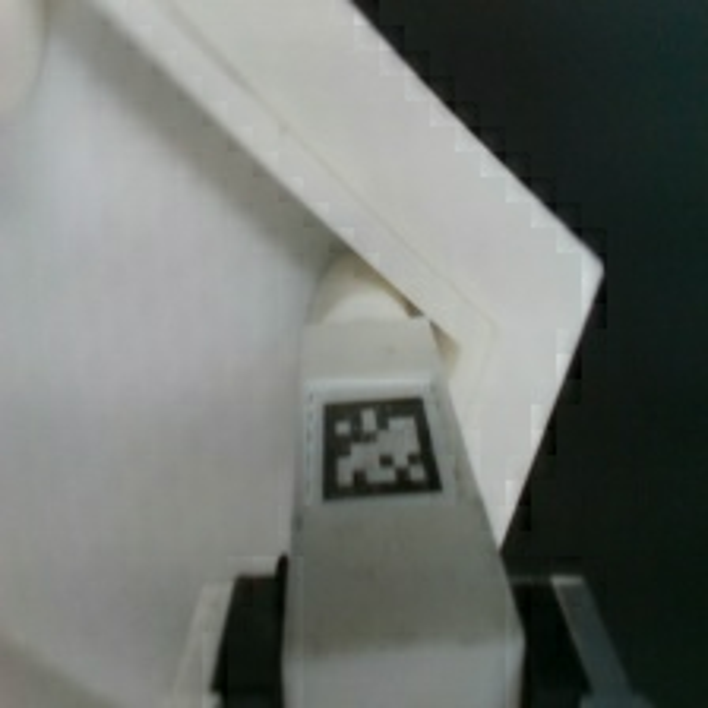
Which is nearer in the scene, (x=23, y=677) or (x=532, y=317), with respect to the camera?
(x=532, y=317)

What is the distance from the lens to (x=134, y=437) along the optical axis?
0.517ft

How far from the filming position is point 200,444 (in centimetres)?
15.9

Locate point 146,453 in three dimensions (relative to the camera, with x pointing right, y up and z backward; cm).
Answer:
(-6.7, -1.9, -15.9)

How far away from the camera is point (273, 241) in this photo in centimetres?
14.7

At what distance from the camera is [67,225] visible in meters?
0.144

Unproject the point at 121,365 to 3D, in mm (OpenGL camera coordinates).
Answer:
(-72, -3, -153)

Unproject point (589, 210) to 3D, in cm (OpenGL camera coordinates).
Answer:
(7.0, 2.4, -15.1)

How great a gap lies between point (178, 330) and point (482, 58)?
100 mm

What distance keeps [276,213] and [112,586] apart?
0.091 m

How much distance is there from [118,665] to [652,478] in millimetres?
186

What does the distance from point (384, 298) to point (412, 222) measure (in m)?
0.014

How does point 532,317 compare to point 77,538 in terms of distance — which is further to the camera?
point 77,538

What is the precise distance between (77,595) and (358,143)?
0.425 feet

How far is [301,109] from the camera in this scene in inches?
4.52

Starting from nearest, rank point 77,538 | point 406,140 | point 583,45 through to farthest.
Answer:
1. point 406,140
2. point 583,45
3. point 77,538

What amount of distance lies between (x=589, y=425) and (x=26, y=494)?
18.2 centimetres

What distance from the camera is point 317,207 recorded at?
0.120m

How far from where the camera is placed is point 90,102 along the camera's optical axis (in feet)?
0.453

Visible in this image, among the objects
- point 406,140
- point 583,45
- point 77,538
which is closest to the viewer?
point 406,140

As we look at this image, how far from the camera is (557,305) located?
0.127 meters

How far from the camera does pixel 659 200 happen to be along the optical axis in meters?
0.152

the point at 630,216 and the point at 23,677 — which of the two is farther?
the point at 23,677
